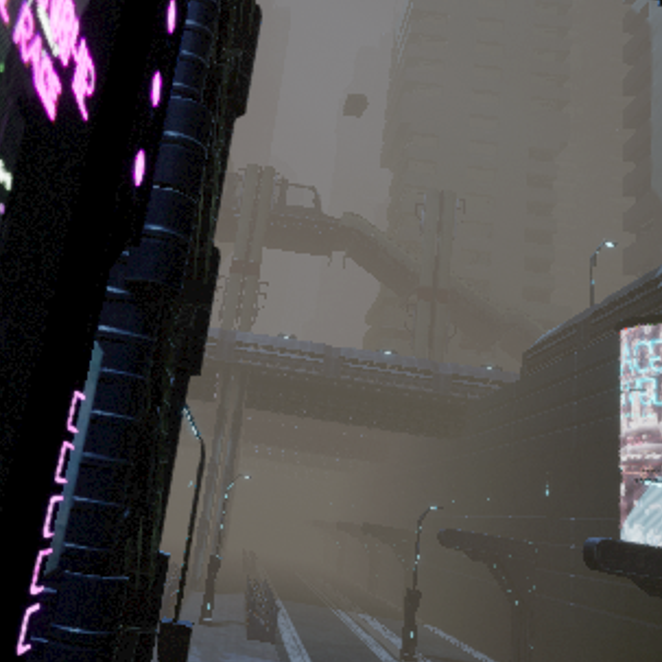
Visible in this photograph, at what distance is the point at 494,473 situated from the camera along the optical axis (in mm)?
35127

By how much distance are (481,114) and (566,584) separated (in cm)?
5820

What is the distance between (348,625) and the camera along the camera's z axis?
34.0m

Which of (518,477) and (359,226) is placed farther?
(359,226)

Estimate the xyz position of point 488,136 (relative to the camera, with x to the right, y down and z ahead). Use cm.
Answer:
(1541, -2000, 7409)

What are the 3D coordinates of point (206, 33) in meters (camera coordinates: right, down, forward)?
(-0.89, -2.08, 4.74)

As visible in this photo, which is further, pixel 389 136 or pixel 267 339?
pixel 389 136

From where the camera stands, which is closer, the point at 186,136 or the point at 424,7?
the point at 186,136

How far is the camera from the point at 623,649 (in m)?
22.5

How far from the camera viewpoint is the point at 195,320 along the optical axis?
6.76 m

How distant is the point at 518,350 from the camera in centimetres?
5810

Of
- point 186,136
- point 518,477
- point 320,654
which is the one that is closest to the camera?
point 186,136

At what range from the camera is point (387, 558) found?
54.3 meters

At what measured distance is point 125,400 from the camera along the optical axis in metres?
4.01

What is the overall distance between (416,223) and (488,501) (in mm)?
40349

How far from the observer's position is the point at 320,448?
58848mm

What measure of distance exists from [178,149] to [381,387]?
35583 millimetres

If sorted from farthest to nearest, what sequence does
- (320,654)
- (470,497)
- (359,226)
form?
(359,226)
(470,497)
(320,654)

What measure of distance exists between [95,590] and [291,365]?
117 ft

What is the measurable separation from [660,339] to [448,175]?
171ft

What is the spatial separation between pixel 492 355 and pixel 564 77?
115 ft

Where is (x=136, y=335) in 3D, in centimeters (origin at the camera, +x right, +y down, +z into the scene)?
(-120, 2, 411)

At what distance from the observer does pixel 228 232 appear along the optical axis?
57125 mm
